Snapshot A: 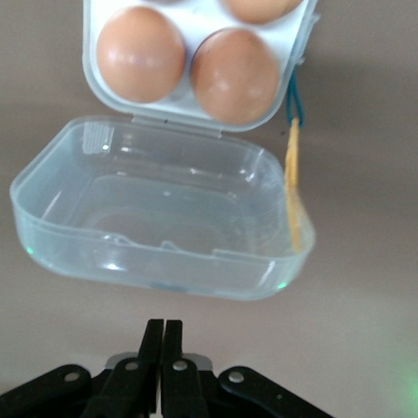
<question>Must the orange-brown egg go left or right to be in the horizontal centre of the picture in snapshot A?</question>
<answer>Right.</answer>
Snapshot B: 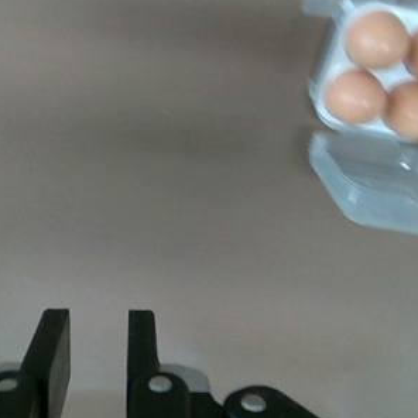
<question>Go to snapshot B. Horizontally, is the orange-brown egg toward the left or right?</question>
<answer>Right.</answer>
